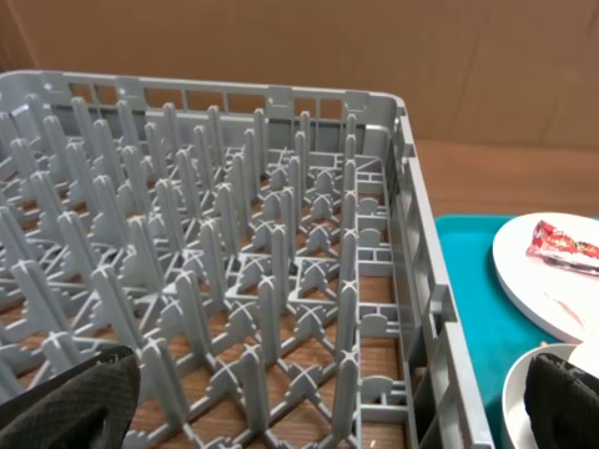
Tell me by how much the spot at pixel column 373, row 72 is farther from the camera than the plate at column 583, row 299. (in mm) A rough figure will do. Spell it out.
Two hundred thirteen millimetres
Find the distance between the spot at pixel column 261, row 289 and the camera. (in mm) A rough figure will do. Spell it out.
Two hundred fifty-seven millimetres
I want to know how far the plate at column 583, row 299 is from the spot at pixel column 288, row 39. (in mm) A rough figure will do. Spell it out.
Four hundred sixty-eight millimetres
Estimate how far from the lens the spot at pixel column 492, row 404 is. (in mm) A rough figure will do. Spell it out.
Two hundred eighty-three millimetres
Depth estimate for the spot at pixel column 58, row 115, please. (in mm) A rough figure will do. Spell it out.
Five hundred thirty-nine millimetres
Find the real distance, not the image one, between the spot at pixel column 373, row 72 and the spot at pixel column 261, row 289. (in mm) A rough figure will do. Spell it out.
Four hundred twenty millimetres
